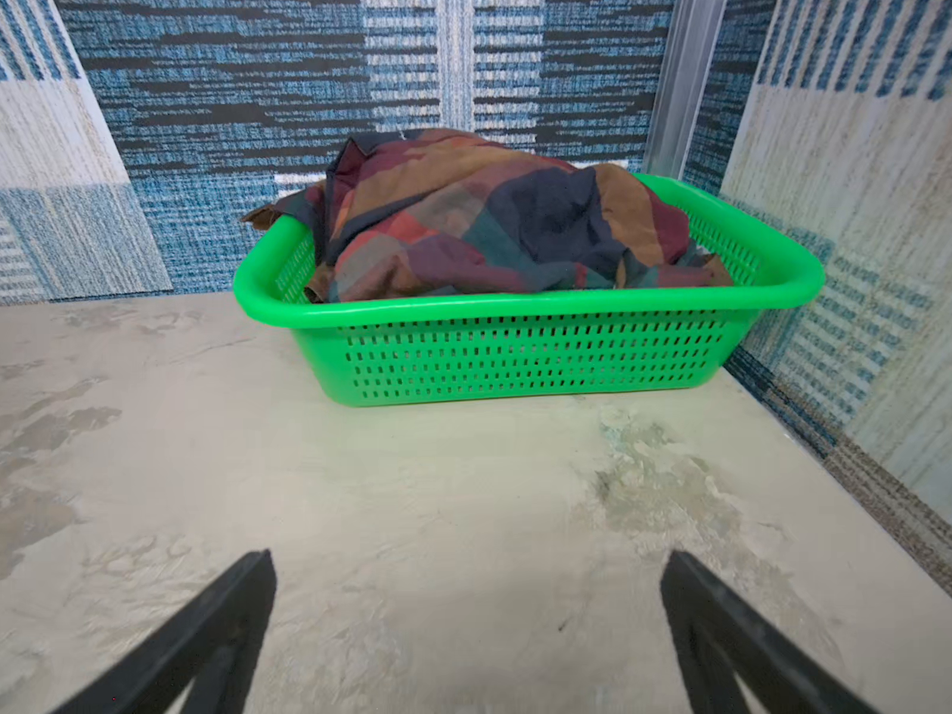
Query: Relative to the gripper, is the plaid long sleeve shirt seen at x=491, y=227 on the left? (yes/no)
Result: No.
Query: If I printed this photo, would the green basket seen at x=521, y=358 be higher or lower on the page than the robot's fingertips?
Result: Higher.
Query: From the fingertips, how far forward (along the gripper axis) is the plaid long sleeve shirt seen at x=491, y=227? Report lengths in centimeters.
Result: 18.9 cm.
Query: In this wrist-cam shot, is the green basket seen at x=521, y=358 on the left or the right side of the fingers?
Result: Right.
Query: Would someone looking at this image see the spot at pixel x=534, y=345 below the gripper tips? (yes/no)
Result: No.
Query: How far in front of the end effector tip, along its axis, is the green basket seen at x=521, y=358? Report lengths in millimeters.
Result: 171 mm.
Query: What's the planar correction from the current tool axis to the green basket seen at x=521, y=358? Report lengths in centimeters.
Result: Right: 3.7 cm and down: 3.5 cm.
